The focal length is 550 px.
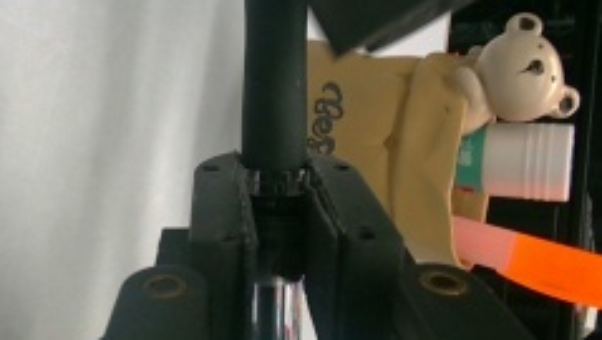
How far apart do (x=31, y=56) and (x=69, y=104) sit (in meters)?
0.02

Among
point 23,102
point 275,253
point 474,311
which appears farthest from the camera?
point 23,102

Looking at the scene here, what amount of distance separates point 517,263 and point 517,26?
0.07m

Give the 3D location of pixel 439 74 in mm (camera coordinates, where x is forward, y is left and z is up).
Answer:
(186, -44, 31)

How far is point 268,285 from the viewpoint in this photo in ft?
0.29

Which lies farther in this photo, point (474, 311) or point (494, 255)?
point (494, 255)

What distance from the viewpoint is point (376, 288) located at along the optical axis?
7.5 centimetres

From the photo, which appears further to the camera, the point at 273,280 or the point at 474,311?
the point at 273,280

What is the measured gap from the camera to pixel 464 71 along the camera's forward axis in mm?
181

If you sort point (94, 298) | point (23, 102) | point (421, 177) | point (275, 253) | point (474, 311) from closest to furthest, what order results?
point (474, 311), point (275, 253), point (23, 102), point (94, 298), point (421, 177)

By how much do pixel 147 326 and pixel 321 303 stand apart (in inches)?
1.24

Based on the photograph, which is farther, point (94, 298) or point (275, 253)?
point (94, 298)

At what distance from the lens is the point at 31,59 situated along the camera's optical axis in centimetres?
12.1

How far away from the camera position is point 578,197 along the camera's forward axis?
1.05m

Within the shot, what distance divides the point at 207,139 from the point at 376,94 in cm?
5.9

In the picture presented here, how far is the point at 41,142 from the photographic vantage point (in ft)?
0.41

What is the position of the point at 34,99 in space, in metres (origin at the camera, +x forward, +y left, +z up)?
(0.123, 0.064, 0.017)

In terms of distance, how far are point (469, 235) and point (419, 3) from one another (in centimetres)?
12.9

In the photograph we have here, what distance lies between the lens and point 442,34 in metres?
0.47

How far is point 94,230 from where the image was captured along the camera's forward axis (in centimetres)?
14.2

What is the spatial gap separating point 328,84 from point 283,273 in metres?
0.12

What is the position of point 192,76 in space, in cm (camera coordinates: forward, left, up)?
(17.7, 3.6, 3.1)

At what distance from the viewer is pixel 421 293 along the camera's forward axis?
0.228 ft
